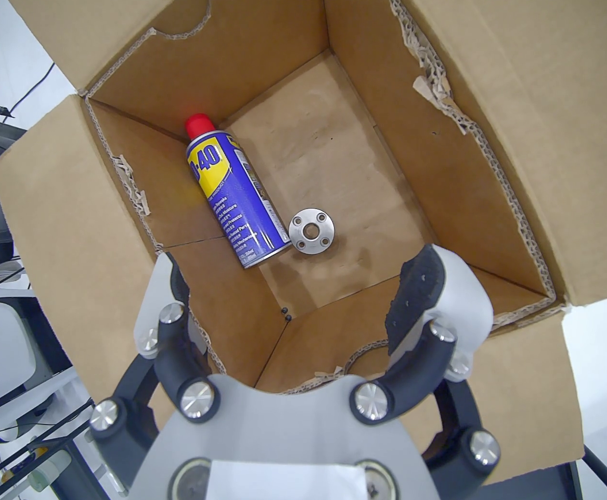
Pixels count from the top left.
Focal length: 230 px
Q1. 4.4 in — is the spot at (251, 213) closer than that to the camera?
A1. No

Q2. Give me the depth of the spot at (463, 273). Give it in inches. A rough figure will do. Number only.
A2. 3

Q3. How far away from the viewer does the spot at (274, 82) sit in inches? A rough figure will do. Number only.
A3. 11

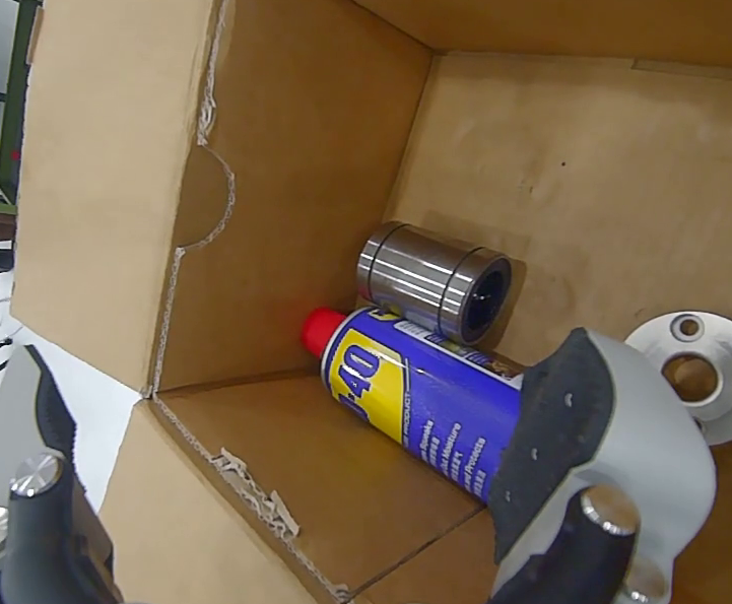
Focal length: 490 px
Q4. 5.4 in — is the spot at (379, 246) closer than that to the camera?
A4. No

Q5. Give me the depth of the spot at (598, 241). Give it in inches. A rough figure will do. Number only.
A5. 10

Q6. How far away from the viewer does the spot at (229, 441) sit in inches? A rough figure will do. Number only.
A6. 9

